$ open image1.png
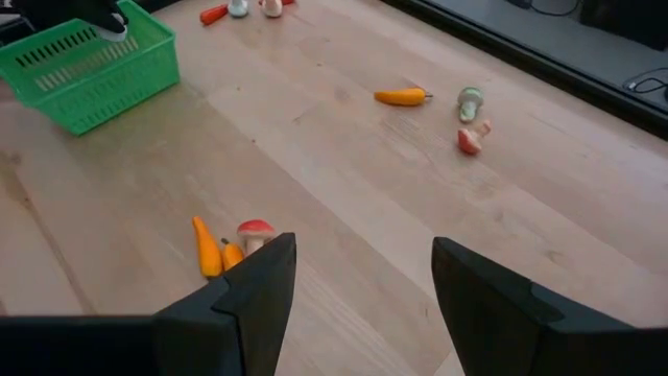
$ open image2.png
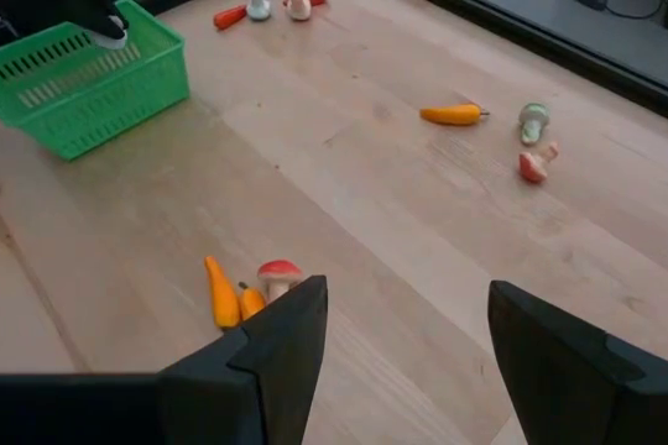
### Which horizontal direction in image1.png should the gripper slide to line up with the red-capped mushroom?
right

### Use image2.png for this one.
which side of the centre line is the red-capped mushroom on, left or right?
right

